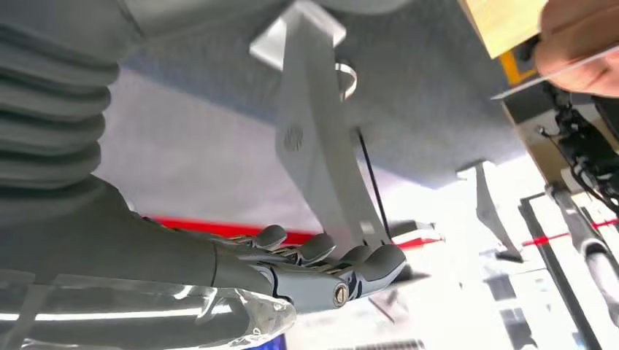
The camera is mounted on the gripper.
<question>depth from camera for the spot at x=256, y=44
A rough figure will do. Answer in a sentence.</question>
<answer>The distance from the camera to the spot at x=256, y=44 is 1.3 m.</answer>
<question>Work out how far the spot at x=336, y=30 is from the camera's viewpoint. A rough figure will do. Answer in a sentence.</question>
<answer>Measured from the camera, the spot at x=336, y=30 is 1.3 m away.</answer>
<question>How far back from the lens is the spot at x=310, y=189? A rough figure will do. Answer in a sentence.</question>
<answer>In this image, the depth of the spot at x=310, y=189 is roughly 1.2 m.</answer>
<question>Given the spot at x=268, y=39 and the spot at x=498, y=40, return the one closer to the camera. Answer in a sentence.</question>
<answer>Between the spot at x=268, y=39 and the spot at x=498, y=40, the one more in the foreground is the spot at x=498, y=40.</answer>
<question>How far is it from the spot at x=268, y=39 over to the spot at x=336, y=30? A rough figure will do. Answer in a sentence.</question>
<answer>The Euclidean distance from the spot at x=268, y=39 to the spot at x=336, y=30 measures 0.3 m.</answer>
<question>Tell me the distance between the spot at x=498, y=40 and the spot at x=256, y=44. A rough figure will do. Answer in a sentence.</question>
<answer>The Euclidean distance from the spot at x=498, y=40 to the spot at x=256, y=44 measures 1.0 m.</answer>
